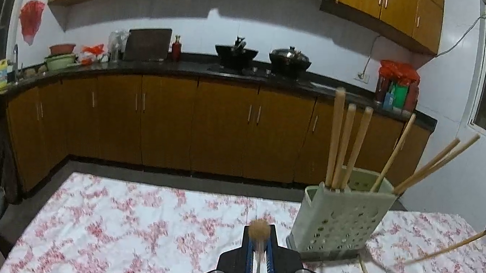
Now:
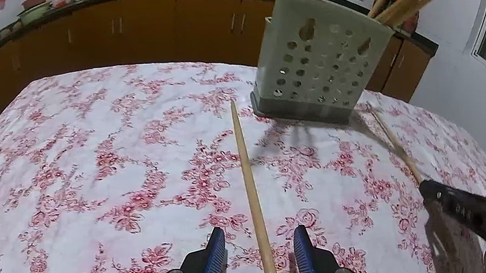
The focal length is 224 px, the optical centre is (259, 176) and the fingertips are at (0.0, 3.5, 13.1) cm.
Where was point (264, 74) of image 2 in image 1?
[303, 236]
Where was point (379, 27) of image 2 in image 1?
[387, 198]
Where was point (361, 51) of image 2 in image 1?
[371, 216]
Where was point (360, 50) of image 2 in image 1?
[370, 216]
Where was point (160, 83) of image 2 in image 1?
[212, 223]
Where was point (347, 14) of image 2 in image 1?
[364, 198]
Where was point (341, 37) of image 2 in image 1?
[359, 211]
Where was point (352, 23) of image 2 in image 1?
[368, 201]
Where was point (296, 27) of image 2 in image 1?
[329, 212]
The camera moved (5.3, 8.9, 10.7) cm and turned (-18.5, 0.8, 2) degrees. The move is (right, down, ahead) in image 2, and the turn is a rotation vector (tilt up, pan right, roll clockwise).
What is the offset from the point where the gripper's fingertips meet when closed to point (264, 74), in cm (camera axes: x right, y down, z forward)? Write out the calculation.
Same point in image 1: (303, 236)
Lens distortion: too large to triangulate
Depth by eye ~ 21.6 cm
Right of the camera ~ 0.5 cm
Down from the camera ~ -10.6 cm
From the fingertips = (right, down, depth) - fingertips = (0.5, -10.6, 21.6) - (0.0, 3.5, 13.1) = (0.5, -14.1, 8.5) cm
Is that point where the fingertips would close? no
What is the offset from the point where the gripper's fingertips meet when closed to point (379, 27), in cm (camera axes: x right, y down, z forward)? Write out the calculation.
Same point in image 1: (387, 198)
Lens distortion: too large to triangulate
Depth by eye ~ 17.0 cm
Right of the camera ~ 12.5 cm
Down from the camera ~ -15.5 cm
From the fingertips = (right, down, depth) - fingertips = (12.5, -15.5, 17.0) - (0.0, 3.5, 13.1) = (12.5, -19.0, 3.9) cm
Is that point where the fingertips would close? no
